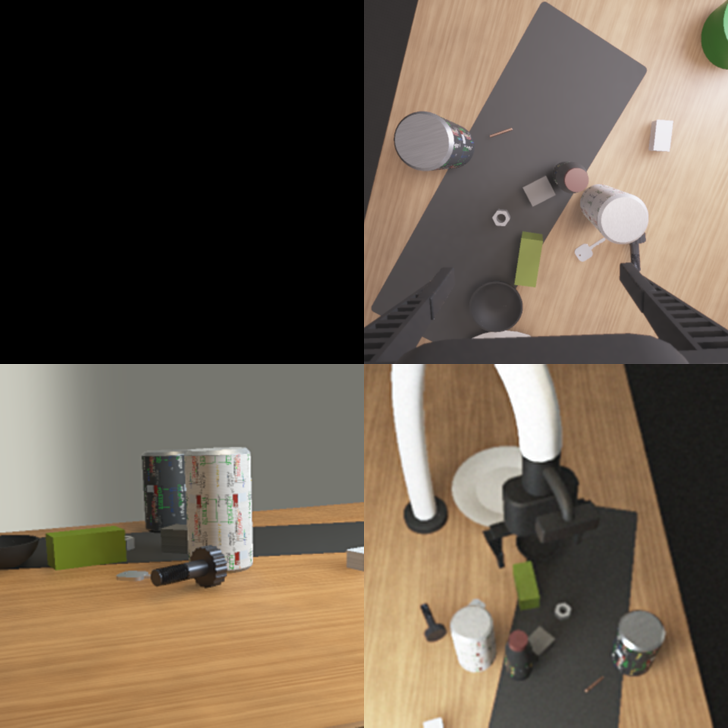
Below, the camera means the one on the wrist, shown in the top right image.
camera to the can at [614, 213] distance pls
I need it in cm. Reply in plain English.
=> The can at [614, 213] is at a depth of 29.3 cm.
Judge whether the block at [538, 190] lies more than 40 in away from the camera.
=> no
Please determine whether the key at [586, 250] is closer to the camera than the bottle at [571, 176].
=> no
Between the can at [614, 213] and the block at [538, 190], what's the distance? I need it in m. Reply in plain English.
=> distance from the can at [614, 213] to the block at [538, 190] is roughly 0.133 m
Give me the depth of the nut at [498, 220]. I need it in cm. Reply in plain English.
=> The camera sees the nut at [498, 220] at a depth of 40.2 cm.
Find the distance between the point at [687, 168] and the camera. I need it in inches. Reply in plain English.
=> The estimated depth of the point at [687, 168] from the camera is 16.5 in.
